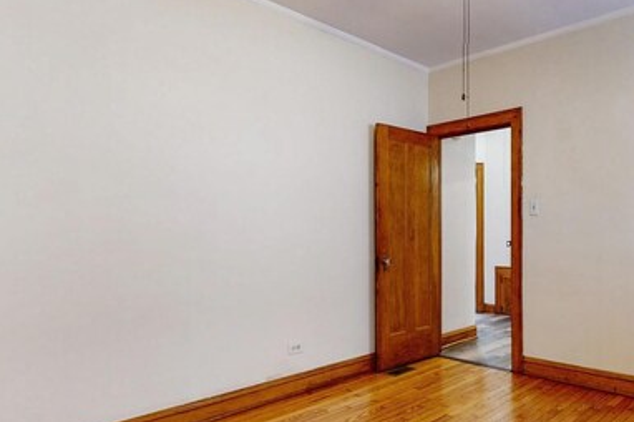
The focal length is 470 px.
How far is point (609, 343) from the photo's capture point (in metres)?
3.24

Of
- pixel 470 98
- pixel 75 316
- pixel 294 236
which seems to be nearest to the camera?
pixel 75 316

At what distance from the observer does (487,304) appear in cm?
643

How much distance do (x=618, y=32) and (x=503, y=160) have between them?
3.41m

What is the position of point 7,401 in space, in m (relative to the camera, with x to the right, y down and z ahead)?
(-1.46, 0.91, 2.39)

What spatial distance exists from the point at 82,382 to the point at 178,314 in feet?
1.94

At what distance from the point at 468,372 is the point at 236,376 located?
6.33 feet

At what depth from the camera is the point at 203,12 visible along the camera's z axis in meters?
3.11

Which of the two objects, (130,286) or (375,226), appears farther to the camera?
(375,226)

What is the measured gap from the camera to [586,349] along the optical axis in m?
3.36

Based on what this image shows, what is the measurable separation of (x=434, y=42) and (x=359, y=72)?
690mm

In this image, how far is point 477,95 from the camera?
13.7 feet

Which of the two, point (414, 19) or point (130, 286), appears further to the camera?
point (414, 19)

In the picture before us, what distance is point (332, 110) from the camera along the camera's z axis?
380cm

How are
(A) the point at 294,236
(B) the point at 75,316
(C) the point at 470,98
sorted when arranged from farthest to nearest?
(C) the point at 470,98 → (A) the point at 294,236 → (B) the point at 75,316

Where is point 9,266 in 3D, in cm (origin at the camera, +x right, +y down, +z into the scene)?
(-145, 27, 241)

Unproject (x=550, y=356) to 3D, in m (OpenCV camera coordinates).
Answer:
(1.90, 1.18, 3.55)

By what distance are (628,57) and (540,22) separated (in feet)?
2.29

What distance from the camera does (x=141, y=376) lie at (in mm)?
2771

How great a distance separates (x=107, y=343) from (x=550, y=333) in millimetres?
3173

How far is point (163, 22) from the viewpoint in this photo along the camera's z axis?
2.94 metres

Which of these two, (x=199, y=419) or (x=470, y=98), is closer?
(x=199, y=419)

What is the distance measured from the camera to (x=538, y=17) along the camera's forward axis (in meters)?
3.41
